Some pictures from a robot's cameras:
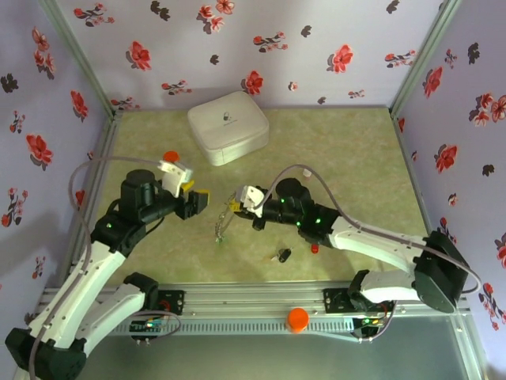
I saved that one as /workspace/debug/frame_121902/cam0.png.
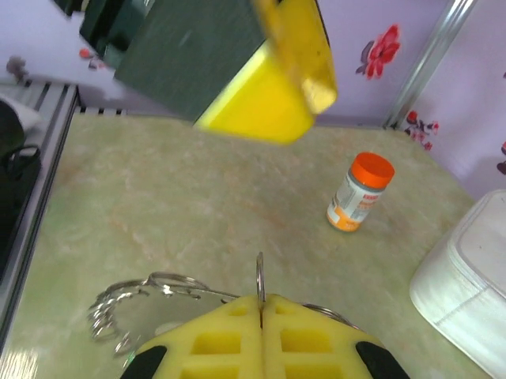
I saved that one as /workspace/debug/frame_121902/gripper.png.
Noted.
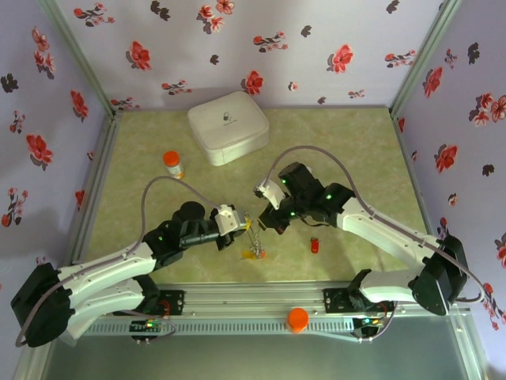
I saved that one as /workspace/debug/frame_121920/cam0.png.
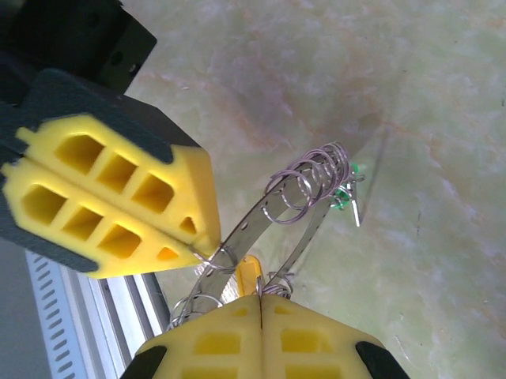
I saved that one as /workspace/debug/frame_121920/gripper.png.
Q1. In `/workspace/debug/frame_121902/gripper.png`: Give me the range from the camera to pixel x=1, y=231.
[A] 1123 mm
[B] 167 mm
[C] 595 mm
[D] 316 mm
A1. [D]

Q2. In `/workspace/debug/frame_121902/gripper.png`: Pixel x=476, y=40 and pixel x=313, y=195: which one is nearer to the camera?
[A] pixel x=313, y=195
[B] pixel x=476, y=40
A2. [A]

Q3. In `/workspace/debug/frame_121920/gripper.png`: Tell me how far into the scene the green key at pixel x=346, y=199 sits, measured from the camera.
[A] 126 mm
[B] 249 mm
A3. [B]

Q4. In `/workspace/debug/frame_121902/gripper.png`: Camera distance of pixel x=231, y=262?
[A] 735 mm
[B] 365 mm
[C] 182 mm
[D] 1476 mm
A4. [B]

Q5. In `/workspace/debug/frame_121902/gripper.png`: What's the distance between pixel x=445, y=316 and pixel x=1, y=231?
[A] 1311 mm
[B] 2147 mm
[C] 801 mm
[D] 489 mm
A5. [D]

